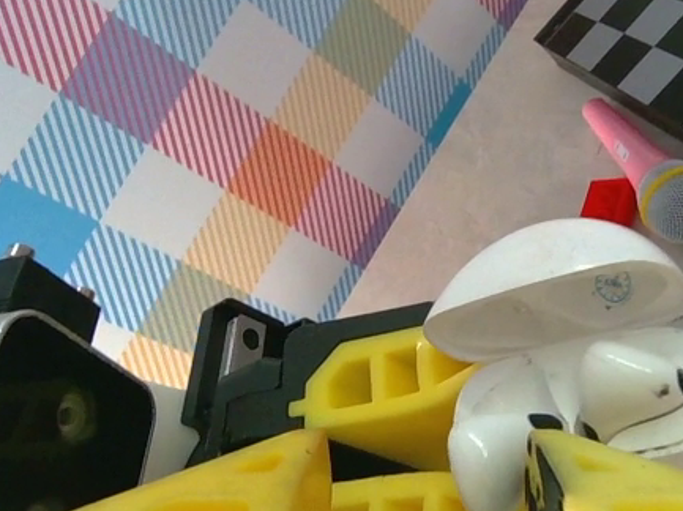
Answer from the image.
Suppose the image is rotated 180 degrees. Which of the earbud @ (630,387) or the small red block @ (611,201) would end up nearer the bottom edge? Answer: the small red block
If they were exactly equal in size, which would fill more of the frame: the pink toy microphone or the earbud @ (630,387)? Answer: the earbud
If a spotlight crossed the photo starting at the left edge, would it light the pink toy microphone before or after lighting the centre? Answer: after
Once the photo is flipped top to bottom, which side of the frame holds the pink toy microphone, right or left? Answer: right
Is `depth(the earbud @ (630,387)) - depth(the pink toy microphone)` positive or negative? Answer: negative
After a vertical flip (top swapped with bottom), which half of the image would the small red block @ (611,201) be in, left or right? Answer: right
